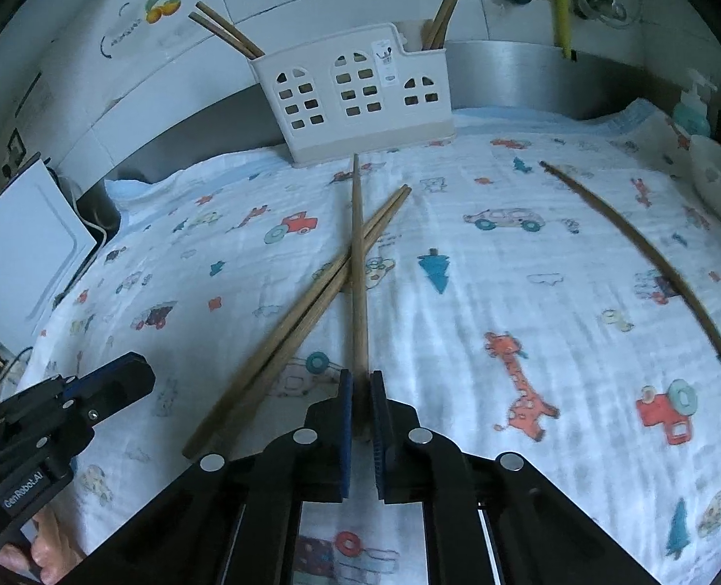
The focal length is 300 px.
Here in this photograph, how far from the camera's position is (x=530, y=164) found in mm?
223

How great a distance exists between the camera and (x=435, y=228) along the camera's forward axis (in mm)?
188

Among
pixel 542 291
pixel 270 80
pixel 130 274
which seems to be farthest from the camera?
pixel 130 274

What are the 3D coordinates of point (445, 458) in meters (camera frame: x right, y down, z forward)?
(0.023, 0.044, 0.067)

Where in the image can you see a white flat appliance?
(23, 246)

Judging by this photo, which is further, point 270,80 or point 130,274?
point 130,274

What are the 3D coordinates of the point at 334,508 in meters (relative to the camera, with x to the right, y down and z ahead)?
(-0.010, 0.084, 0.094)

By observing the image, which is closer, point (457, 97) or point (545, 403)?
point (545, 403)

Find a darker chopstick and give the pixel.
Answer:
(655, 257)

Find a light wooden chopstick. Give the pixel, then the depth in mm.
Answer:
[358,265], 174 mm

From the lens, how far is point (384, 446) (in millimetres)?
75

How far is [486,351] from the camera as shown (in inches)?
4.90

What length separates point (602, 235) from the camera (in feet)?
0.493

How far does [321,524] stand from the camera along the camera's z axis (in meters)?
0.090

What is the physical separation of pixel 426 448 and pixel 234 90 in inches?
18.51

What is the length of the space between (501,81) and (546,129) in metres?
0.094

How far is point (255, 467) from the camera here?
0.061 meters

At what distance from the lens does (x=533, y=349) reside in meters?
0.119

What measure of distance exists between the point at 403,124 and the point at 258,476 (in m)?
0.321

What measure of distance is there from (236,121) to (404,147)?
247mm

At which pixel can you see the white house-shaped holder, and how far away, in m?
(358, 91), 0.250 m
